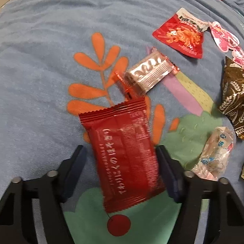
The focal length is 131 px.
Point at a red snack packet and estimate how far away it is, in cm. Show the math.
Pixel: (127, 157)
Edges: (96, 163), (153, 147)
Size in the image = √((153 − 96)² + (163 − 147)²) = 59 px
Physical size ≈ 4.3 cm
Depth = focal length × physical size ÷ size in the image = 131 × 4.3 ÷ 59 = 9.5 cm
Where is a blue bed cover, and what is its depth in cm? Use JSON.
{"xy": [34, 55], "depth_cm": 11.4}
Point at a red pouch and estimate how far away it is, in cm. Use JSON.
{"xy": [180, 34], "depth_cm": 13.3}
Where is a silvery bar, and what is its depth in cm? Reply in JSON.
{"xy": [148, 72], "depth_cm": 10.8}
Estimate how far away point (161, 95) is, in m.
0.116
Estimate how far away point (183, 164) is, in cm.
10.1
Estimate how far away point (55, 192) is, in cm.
5.7
